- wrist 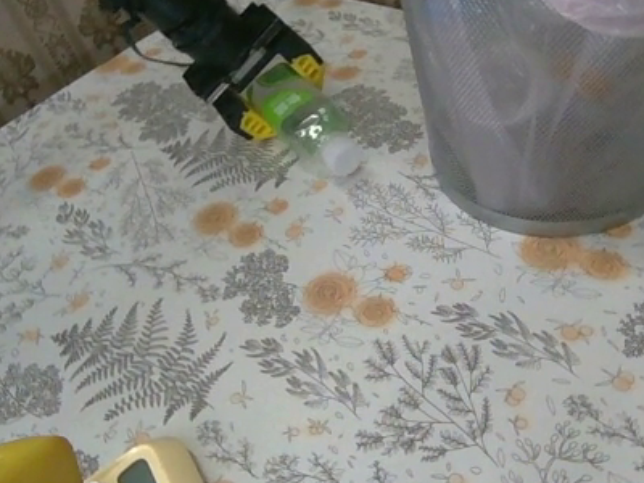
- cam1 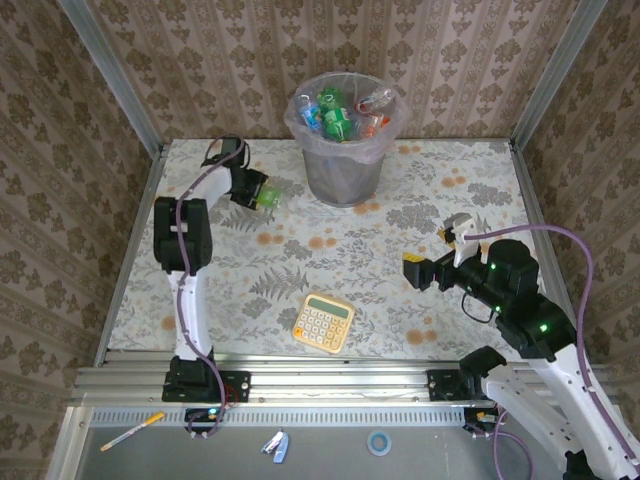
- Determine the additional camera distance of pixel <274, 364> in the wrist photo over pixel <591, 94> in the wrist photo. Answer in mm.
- 86 millimetres
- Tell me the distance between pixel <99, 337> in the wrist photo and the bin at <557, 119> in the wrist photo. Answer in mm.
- 379 millimetres
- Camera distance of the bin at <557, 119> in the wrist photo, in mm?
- 388 millimetres
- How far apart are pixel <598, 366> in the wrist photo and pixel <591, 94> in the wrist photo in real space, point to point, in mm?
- 176 millimetres
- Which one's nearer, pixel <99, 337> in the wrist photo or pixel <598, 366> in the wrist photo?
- pixel <598, 366> in the wrist photo
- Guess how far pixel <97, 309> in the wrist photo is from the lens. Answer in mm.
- 531 millimetres
